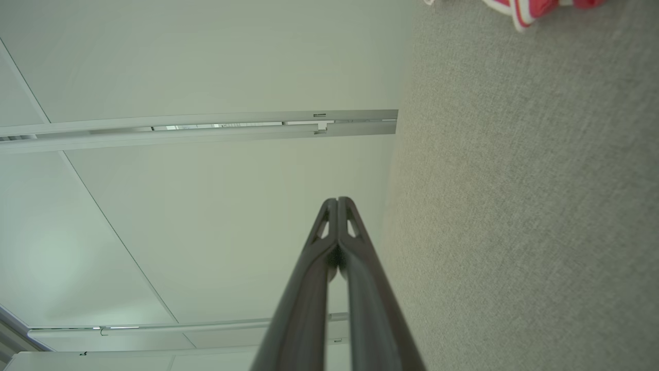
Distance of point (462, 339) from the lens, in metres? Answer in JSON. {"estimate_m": 0.229}
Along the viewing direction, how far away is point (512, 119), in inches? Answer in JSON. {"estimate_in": 6.1}
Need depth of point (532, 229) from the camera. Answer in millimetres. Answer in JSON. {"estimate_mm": 146}
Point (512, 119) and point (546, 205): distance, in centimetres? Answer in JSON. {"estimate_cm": 5.6}
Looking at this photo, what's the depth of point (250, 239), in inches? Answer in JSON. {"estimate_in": 33.7}
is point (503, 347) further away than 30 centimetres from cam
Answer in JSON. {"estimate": false}
